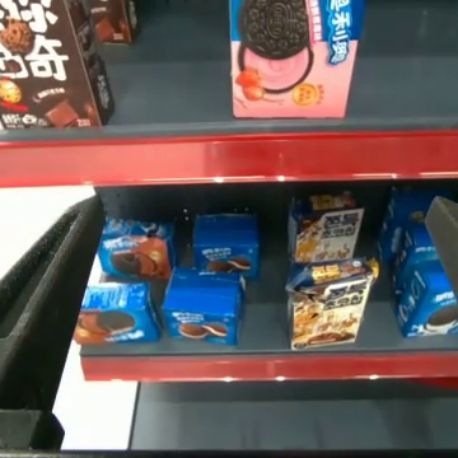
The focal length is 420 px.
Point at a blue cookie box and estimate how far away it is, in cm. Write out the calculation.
Location: (225, 233)
Endpoints: (194, 245), (257, 245)
Size in pixels = 257 − 194 = 63 px
Real size ≈ 10.1 cm
Distance = focal length × real size ÷ size in pixels = 420 × 10.1 ÷ 63 = 67.3 cm
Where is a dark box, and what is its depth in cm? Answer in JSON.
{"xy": [27, 37], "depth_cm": 29.2}
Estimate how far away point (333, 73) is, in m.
0.32
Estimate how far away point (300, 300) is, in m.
0.54
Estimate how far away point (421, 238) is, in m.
0.61
